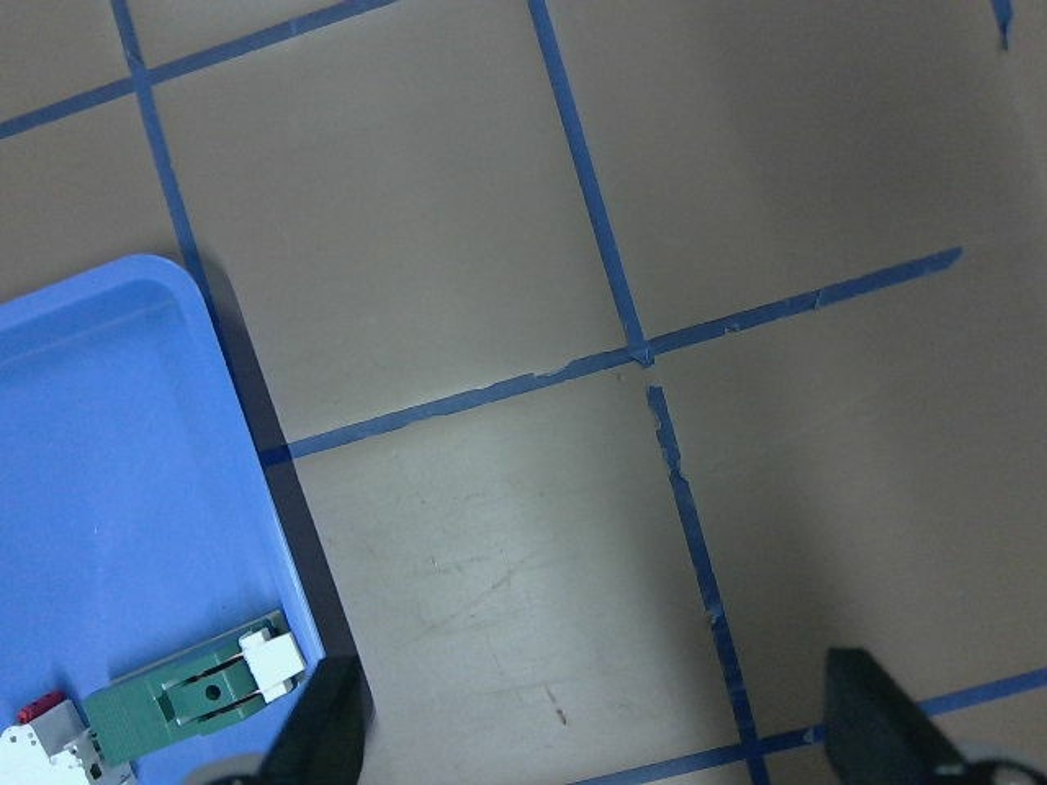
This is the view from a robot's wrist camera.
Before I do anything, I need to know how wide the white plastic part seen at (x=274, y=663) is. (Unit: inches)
1.1 in
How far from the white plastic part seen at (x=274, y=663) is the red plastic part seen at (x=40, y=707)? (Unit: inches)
6.3 in
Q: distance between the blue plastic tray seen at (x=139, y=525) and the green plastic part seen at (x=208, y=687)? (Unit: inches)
4.4 in
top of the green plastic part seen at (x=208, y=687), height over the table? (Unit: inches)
2.0 in
